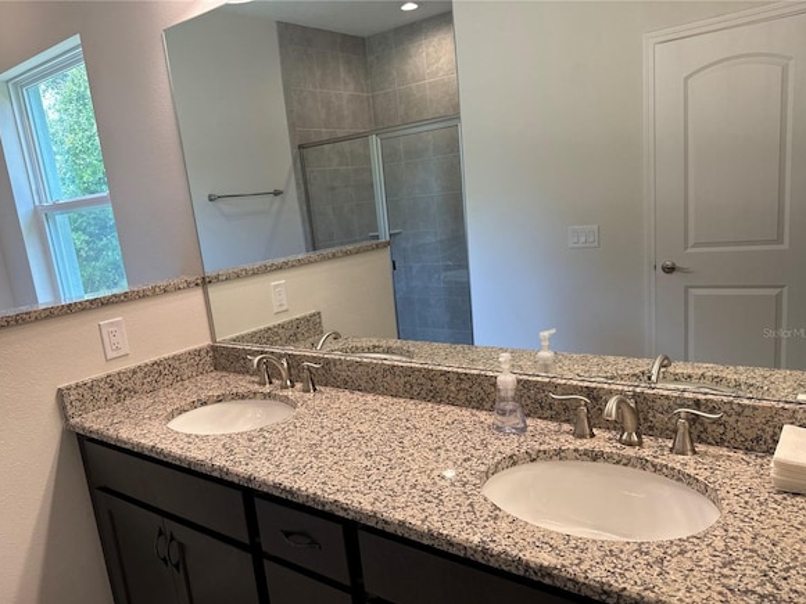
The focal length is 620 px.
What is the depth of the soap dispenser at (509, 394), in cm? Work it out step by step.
Edge pixels: (508, 352), (508, 434)
Physical size ~ 17.9 cm
Size in the image = 434 - 352 = 82 px
Depth = focal length * physical size / size in the image = 620 * 17.9 / 82 = 135.3 cm
